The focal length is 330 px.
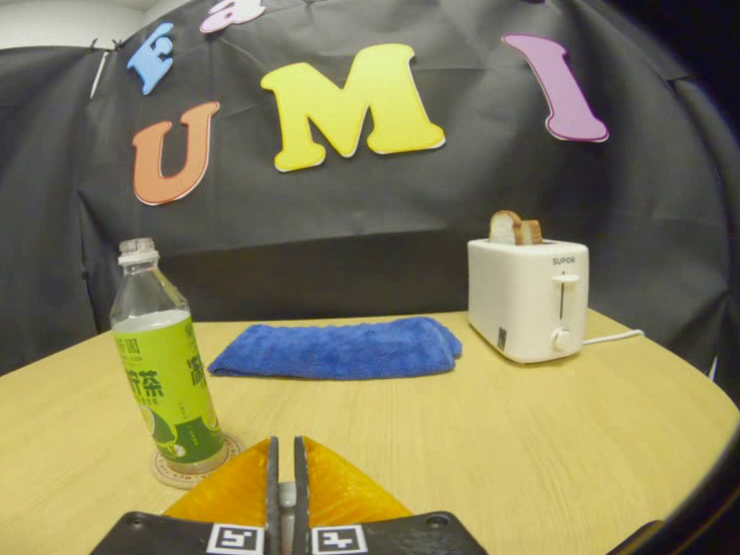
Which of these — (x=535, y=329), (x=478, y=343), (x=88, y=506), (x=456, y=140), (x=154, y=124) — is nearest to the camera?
(x=88, y=506)

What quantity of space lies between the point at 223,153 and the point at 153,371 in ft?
2.118

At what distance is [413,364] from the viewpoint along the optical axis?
390mm

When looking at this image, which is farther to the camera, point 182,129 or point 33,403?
point 182,129

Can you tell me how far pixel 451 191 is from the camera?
59.8 centimetres

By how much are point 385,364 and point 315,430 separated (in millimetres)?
147

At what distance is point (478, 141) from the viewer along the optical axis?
561 millimetres

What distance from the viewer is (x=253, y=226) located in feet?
2.231

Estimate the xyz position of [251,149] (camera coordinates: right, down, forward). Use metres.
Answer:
(-0.238, -0.331, 0.654)

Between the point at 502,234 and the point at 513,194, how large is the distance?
148 millimetres

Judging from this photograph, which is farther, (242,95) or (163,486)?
(242,95)

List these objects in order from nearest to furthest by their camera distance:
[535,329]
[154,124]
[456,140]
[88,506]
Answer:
[88,506] < [535,329] < [456,140] < [154,124]

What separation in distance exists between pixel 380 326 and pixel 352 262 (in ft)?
0.609

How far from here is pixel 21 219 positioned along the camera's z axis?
1.860 feet

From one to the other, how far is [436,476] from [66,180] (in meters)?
1.217

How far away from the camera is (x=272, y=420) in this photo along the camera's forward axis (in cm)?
29.1

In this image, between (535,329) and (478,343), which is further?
(478,343)

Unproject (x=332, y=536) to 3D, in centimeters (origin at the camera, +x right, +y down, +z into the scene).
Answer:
(-0.4, 7.2, 5.8)

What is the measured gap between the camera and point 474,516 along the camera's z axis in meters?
0.154

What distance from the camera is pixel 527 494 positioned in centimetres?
16.5

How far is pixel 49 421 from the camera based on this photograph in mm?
228

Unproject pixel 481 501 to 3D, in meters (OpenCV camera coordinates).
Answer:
(0.090, 0.162, 0.168)

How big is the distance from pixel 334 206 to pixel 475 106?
377 millimetres
